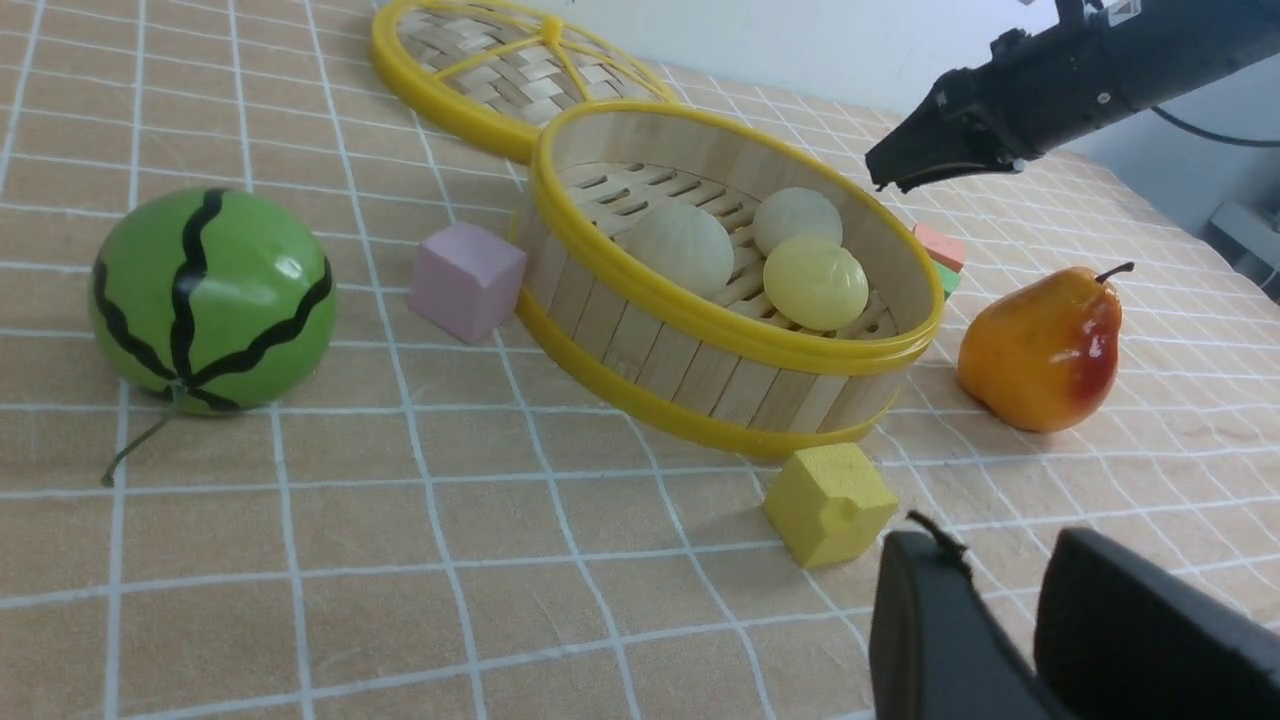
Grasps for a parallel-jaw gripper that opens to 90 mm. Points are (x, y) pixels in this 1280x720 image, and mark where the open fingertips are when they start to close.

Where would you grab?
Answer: [[59, 285], [361, 319]]

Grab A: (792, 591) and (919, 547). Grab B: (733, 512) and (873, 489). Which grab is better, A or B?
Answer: B

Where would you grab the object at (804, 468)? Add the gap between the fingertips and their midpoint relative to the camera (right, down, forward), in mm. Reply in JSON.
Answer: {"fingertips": [[741, 513], [896, 522]], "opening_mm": 79, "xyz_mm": [74, 62, 380]}

